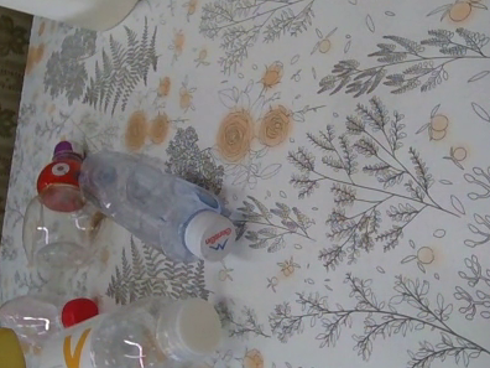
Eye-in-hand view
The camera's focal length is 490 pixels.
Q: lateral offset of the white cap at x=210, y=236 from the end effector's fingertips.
About 3.0 cm left, I think.
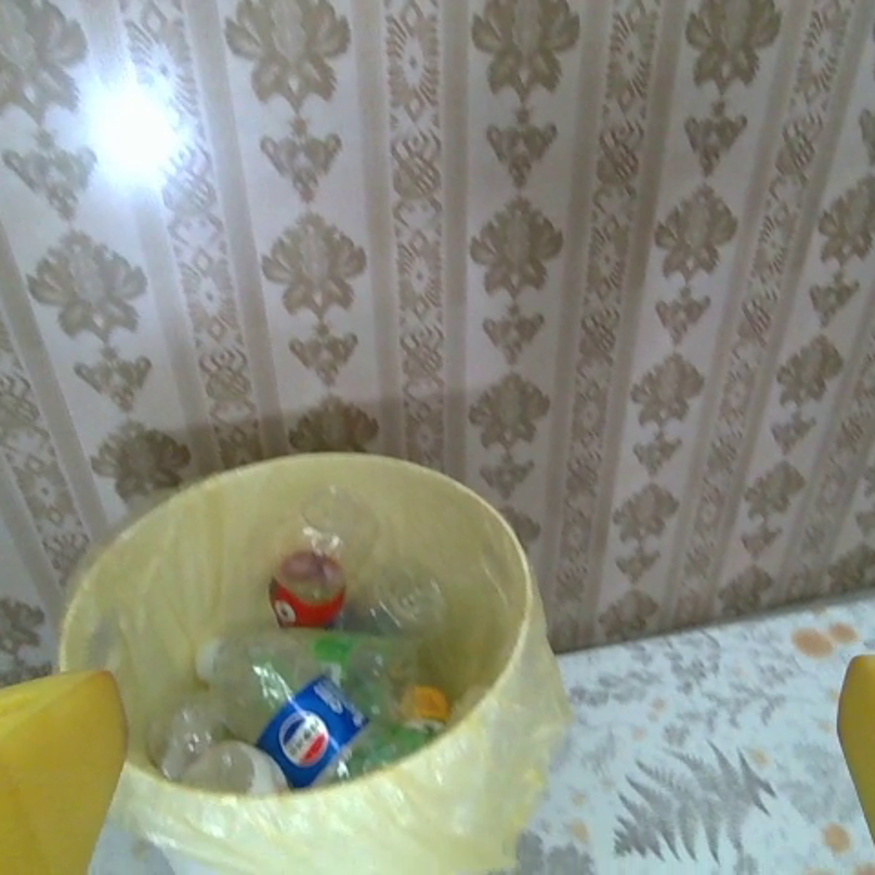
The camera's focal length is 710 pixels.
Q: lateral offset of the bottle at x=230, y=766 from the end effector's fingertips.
About 12.8 cm left, I think.
